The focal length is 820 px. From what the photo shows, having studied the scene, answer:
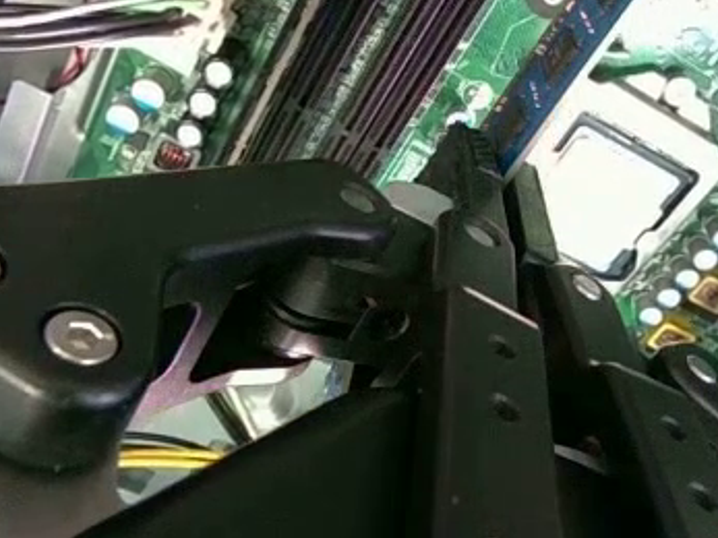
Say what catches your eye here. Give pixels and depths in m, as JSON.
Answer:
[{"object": "processor", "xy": [632, 183], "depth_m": 0.198}]

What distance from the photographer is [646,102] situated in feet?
0.61

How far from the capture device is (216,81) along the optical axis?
0.19 m

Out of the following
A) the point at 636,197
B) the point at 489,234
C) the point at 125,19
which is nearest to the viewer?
the point at 489,234

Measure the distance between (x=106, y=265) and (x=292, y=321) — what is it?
0.04m

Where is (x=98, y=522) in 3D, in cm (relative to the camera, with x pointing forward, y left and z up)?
(7.3, 2.2, -2.2)

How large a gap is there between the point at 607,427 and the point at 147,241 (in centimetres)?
5.7

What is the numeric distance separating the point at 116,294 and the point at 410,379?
0.117ft

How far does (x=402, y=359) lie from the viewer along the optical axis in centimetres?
10.9

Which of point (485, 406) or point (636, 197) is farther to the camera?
point (636, 197)

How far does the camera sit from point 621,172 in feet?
0.65

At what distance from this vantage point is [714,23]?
0.18 m

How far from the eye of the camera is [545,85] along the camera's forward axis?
0.16 meters

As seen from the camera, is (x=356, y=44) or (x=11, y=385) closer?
(x=11, y=385)

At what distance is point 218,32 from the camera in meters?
0.17

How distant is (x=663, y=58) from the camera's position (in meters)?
0.18

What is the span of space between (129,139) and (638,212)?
5.10 inches

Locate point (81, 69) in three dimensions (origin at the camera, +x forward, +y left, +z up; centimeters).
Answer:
(20.9, 6.9, 5.0)
